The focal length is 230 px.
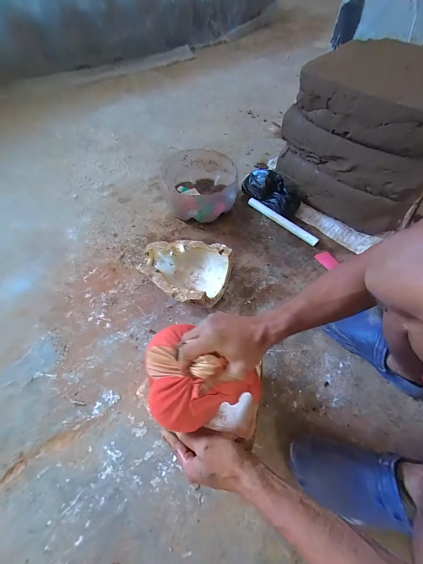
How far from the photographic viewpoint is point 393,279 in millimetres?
192

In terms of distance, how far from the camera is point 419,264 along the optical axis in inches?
7.05

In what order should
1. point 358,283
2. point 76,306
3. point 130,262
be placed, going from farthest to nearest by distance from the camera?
point 130,262 > point 76,306 > point 358,283

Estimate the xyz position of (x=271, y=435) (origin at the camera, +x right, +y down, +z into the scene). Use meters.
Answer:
(0.122, 0.312, 0.466)

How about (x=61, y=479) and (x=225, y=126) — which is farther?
(x=225, y=126)

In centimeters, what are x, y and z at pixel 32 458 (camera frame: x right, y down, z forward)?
(-34.7, 34.2, 44.4)

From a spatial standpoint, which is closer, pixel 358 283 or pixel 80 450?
pixel 358 283

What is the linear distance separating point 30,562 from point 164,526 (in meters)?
0.217

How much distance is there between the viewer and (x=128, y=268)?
0.668 metres

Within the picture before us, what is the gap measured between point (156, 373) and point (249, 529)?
1.068ft

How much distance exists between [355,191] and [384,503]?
66.9 centimetres

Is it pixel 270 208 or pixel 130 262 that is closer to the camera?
pixel 130 262

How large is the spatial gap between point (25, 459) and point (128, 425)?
197 mm

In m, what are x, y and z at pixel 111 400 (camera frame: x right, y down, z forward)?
(-0.218, 0.258, 0.499)

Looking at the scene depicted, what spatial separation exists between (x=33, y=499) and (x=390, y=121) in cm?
102.9

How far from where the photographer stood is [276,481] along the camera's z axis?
30.8 cm

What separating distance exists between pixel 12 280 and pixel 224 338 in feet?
2.198

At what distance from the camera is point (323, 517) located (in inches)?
10.70

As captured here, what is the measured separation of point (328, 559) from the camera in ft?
0.795

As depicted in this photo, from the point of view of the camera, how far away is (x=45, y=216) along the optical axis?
2.553 ft

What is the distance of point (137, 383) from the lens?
1.695ft

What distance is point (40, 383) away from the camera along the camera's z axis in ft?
1.677

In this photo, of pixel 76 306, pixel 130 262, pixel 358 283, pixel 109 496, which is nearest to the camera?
pixel 358 283
